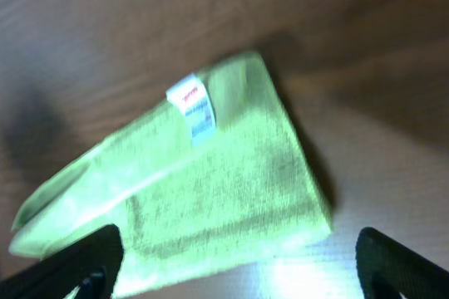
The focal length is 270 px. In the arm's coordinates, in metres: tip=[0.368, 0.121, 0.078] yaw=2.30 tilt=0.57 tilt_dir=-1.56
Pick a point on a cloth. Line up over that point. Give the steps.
Cloth: at (214, 204)
Going straight down, the gripper lands at: (293, 198)
Gap right in the picture ≈ -0.059 m
Gap up in the picture ≈ -0.012 m
Picture right, in the arm's axes = (cos(yaw), sin(yaw)) = (cos(2.30), sin(2.30)) = (-0.666, 0.746)
Picture up, in the arm's axes = (-sin(yaw), cos(yaw)) = (-0.746, -0.666)
Move = gap right * picture right + gap up * picture up = -0.059 * (-0.666, 0.746) + (-0.012) * (-0.746, -0.666) = (0.048, -0.036) m
Target = tip + move = (0.368, 0.121) + (0.048, -0.036) = (0.416, 0.085) m
Distance to move = sqrt(0.048^2 + (-0.036)^2) = 0.060 m
Already lined up (within 0.02 m)? 0.060 >= 0.02, so no
